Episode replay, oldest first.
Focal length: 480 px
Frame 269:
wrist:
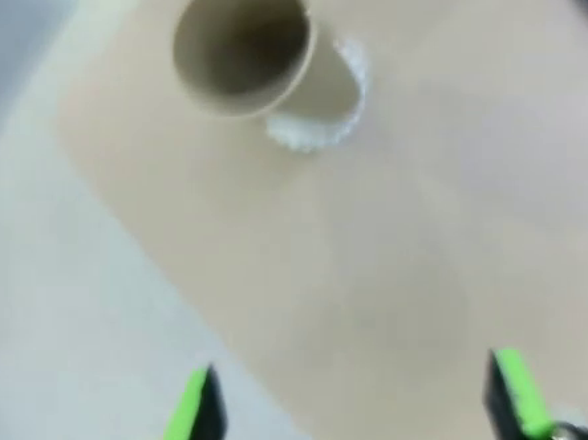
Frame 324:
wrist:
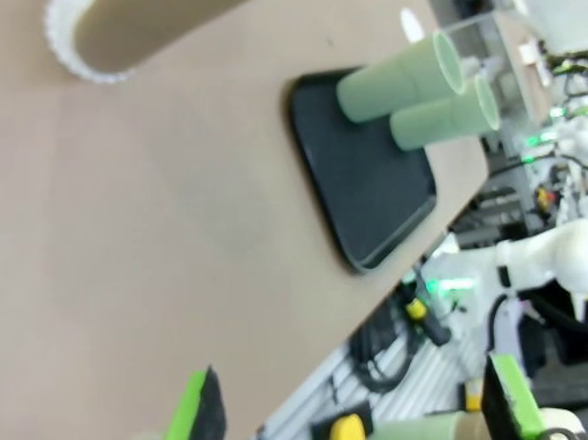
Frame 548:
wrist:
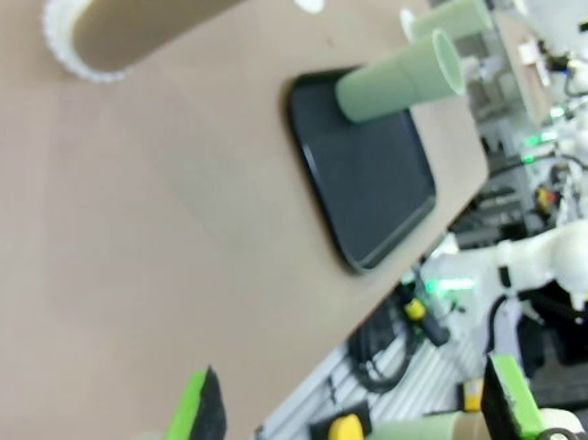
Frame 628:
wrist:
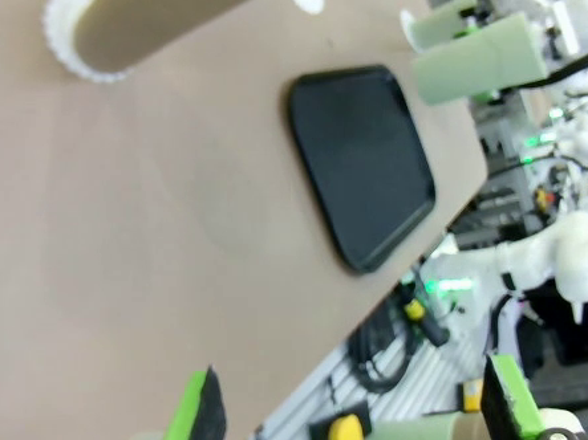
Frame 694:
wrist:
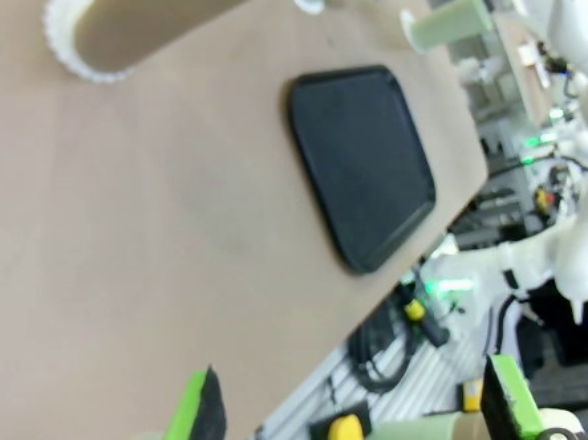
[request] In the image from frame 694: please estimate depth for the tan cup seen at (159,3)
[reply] 11.3 inches
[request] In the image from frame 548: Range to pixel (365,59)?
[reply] 29.4 inches
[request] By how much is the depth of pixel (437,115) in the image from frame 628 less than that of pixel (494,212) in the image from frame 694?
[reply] 76.4 inches
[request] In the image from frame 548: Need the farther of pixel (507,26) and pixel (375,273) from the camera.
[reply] pixel (507,26)
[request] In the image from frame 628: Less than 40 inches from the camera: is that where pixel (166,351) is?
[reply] yes
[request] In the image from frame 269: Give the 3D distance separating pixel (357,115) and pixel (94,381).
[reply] 14.8 inches
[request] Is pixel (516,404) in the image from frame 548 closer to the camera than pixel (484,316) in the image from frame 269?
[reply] yes
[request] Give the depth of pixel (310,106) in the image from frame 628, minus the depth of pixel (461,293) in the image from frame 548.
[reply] -18.4 inches
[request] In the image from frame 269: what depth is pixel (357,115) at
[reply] 14.0 inches
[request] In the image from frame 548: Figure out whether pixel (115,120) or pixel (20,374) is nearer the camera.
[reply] pixel (20,374)
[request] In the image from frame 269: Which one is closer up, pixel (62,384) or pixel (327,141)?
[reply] pixel (327,141)
